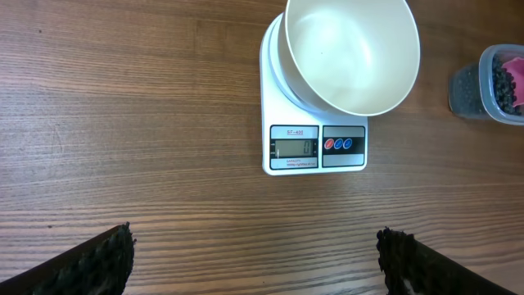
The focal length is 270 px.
Distance, please: fingertips to the scale at pixel 313,138.
Answer: 26.0 cm
